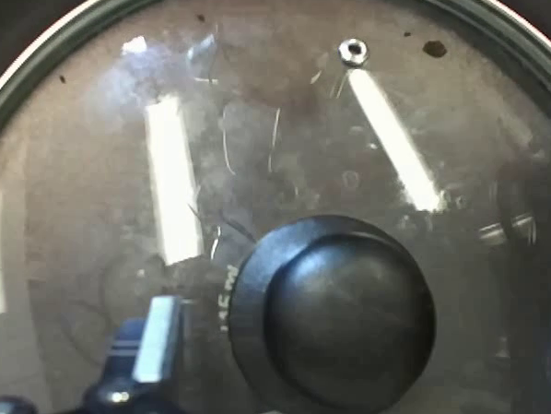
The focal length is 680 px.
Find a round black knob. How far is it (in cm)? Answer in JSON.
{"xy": [330, 302], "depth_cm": 17.8}
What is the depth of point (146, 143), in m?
0.227
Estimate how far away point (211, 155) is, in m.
0.228
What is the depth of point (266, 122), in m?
0.230
